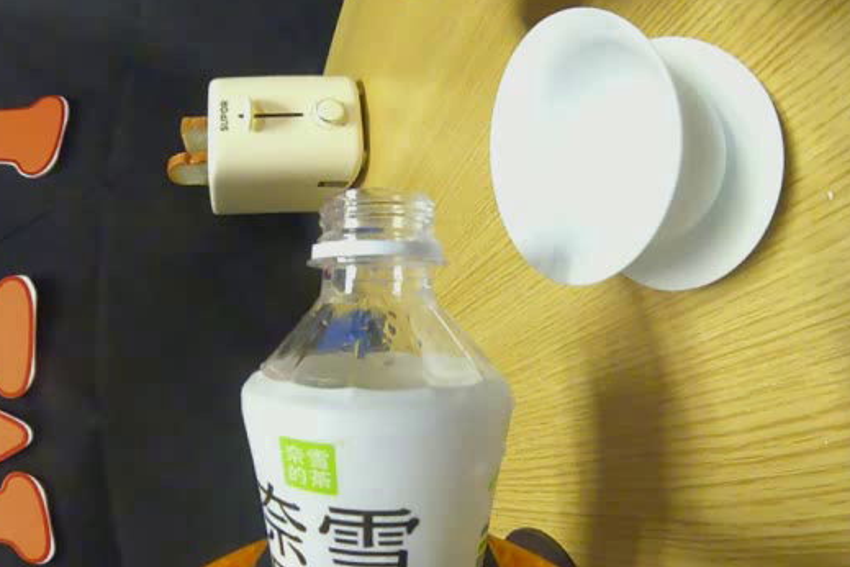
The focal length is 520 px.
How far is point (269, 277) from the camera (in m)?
0.737
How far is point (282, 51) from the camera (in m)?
0.801
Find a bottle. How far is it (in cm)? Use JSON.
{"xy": [374, 402], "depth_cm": 8.9}
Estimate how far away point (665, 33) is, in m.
0.158
